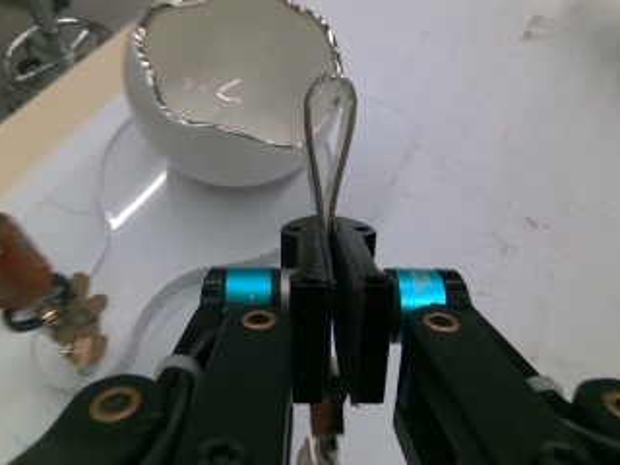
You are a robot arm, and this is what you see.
Input: how about the gold charm at (76, 324), is it farther than 10 inches from the camera
Output: no
Input: Find the distance between the surface at (115, 169) and the camera. In inches, please. Roughly is fine.
Output: 12 inches
Input: From the camera's point of view, is the surface at (134, 210) more than 20 inches away?
Output: no
Input: From where this photo was taken, how far away is the surface at (95, 28) in inches? Roughly is fine.
Output: 50 inches
Input: What's the camera's distance to the surface at (55, 402) in inches? Roughly is fine.
Output: 9 inches
Input: Of the two, the surface at (68, 287) and the surface at (78, 80), which one is farther back?
Output: the surface at (78, 80)
Input: Could you work out the distance between the gold charm at (76, 324) and the surface at (95, 28) in inches? Roughly is fine.
Output: 55 inches
